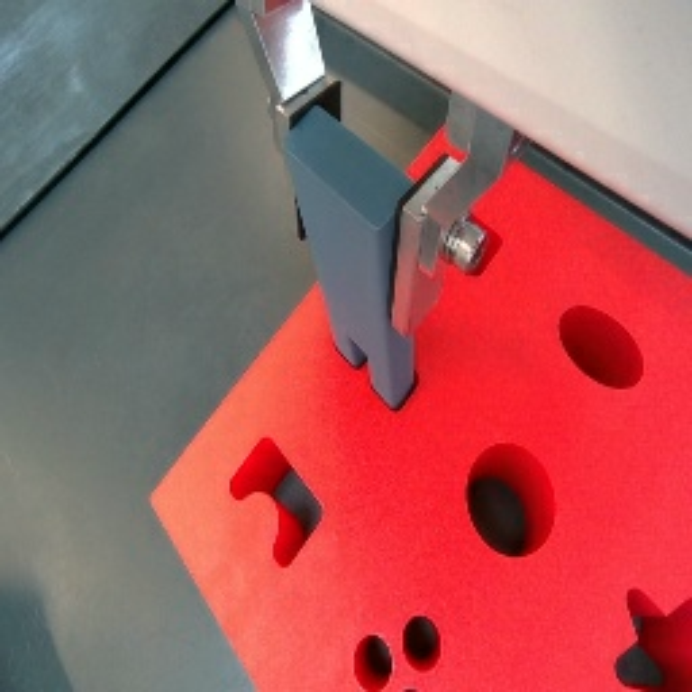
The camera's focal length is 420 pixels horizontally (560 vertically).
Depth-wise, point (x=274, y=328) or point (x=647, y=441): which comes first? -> point (x=647, y=441)
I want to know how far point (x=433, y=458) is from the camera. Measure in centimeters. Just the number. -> 18.4
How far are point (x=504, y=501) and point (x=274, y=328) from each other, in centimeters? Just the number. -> 15.5
